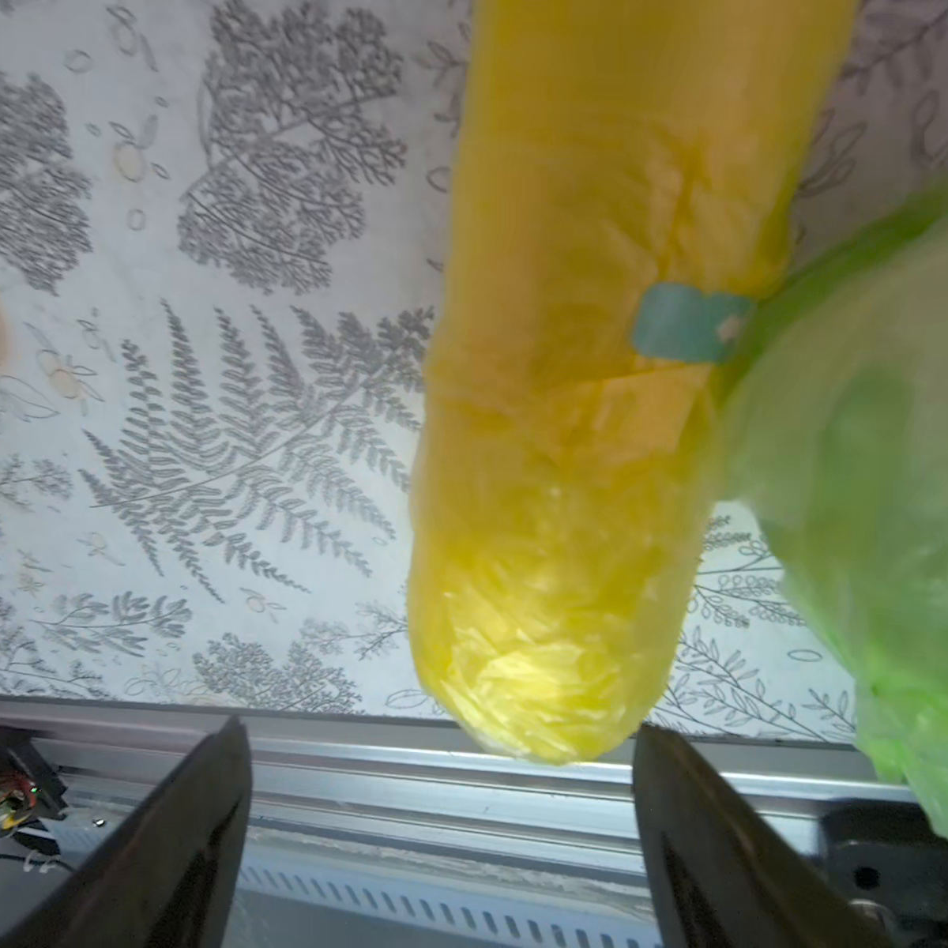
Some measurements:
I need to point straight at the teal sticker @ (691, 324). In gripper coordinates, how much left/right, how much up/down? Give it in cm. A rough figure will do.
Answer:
4 centimetres to the right / 7 centimetres up.
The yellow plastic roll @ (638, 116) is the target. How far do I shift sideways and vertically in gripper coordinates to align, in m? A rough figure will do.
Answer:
0.03 metres to the right / 0.09 metres up.
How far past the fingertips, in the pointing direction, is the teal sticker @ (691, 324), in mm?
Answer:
19 millimetres.
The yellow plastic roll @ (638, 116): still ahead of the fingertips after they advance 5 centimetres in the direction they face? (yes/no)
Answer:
No.
